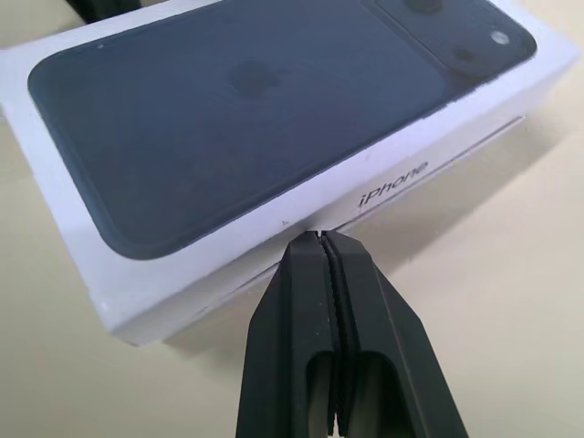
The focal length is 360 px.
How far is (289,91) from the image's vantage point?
10.5 centimetres

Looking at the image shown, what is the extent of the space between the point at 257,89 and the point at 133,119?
0.117 feet

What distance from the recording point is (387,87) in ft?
0.359

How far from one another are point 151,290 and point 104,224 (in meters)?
0.020

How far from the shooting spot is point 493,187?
0.155 metres

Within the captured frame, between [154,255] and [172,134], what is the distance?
3.4 cm

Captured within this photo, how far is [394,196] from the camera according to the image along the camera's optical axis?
0.148m

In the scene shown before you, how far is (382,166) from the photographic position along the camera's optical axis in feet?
0.318

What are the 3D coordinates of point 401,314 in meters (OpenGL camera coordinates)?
(0.021, -0.018, -0.067)

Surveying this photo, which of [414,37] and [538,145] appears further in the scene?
[538,145]

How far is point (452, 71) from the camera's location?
11.5 cm

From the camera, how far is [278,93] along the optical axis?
104mm

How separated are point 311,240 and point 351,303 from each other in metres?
0.027

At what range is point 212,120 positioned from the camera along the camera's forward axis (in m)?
0.098

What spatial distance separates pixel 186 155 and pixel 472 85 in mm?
91

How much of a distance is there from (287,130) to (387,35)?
54mm

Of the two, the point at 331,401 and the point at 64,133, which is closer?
the point at 331,401

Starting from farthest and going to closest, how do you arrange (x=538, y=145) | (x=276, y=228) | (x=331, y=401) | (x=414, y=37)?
(x=538, y=145)
(x=414, y=37)
(x=276, y=228)
(x=331, y=401)

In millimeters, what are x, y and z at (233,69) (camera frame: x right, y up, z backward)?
(-16, 45, -107)

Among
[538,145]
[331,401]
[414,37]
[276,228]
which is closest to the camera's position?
[331,401]

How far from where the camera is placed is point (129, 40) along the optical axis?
111mm

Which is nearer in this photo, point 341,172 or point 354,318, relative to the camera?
point 354,318

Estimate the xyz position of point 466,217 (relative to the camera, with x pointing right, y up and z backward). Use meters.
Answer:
(0.075, 0.000, -0.149)
